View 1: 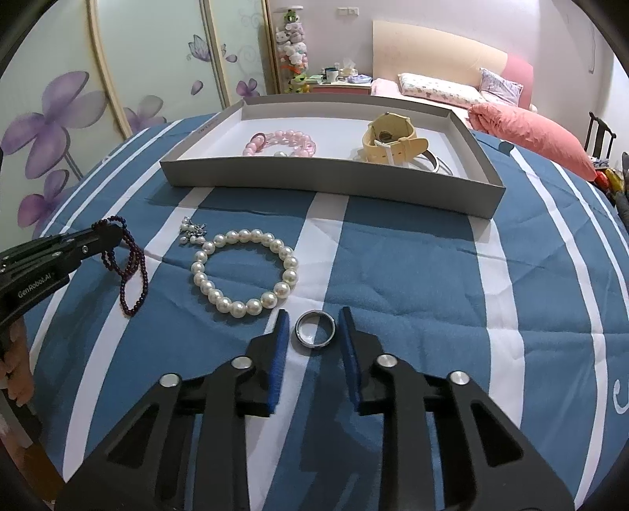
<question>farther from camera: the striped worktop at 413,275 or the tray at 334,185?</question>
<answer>tray</answer>
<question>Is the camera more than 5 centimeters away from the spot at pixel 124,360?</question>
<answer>yep</answer>
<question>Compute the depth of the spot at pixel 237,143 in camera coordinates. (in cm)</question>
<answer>28</answer>
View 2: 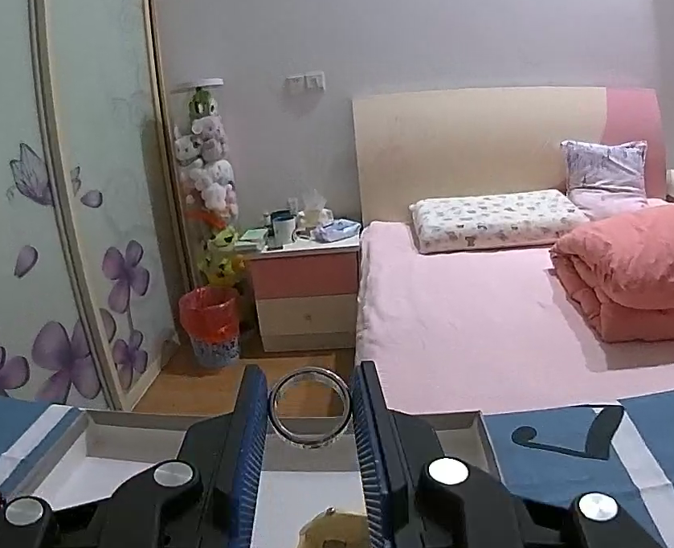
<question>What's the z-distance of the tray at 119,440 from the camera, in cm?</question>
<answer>37</answer>
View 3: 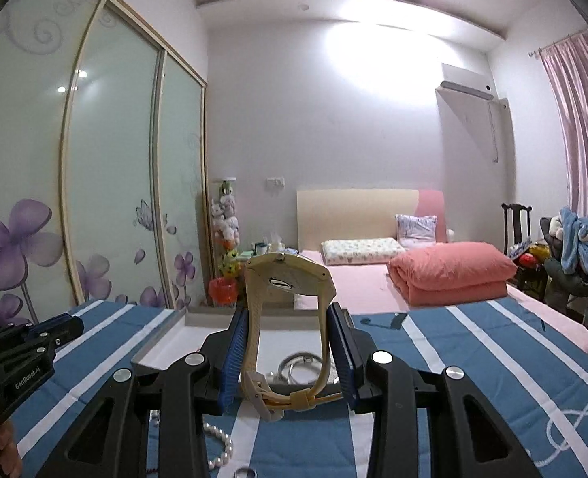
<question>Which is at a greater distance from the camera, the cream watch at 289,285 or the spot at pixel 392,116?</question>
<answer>spot at pixel 392,116</answer>
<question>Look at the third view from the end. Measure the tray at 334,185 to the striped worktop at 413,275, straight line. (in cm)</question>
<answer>9</answer>
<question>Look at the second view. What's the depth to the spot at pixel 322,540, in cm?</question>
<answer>26</answer>
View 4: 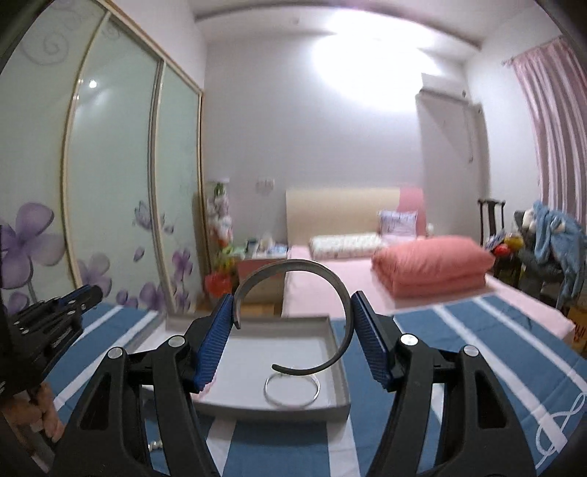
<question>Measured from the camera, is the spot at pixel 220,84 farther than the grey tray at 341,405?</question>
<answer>yep</answer>
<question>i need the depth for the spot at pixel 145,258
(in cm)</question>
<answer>129</answer>
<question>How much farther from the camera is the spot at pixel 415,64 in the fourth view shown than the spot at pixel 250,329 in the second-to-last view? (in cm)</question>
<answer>178</answer>
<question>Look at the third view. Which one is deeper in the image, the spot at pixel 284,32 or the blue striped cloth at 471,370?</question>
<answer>spot at pixel 284,32</answer>
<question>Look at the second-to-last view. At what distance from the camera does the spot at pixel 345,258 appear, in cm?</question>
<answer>184</answer>
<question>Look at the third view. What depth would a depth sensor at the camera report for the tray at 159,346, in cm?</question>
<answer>35</answer>
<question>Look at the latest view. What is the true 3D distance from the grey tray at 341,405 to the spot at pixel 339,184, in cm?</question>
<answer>216</answer>
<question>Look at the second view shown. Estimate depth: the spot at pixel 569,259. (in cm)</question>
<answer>137</answer>
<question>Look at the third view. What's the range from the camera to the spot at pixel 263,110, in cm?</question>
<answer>218</answer>
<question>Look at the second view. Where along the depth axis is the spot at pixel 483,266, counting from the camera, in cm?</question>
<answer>157</answer>
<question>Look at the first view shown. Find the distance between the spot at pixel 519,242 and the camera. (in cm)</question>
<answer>15</answer>
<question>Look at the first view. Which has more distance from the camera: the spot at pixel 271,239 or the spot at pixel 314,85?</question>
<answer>spot at pixel 314,85</answer>
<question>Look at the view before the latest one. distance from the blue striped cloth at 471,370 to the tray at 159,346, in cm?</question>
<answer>50</answer>
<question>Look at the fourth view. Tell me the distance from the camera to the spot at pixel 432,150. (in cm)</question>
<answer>208</answer>
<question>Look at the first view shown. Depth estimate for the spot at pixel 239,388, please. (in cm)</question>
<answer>7</answer>
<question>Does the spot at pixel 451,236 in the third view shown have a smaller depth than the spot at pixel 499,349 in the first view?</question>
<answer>nope</answer>
